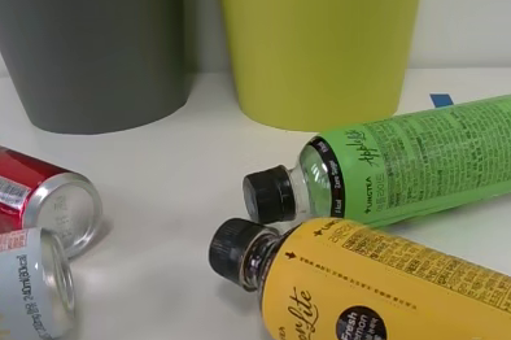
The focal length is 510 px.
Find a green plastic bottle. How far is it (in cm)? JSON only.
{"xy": [396, 169], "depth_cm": 28.0}
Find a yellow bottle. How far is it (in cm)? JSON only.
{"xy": [402, 325], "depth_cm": 17.5}
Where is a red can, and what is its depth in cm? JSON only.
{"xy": [0, 190], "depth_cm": 28.4}
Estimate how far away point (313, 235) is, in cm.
20.7
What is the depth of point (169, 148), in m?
0.43
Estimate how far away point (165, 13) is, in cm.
44.5
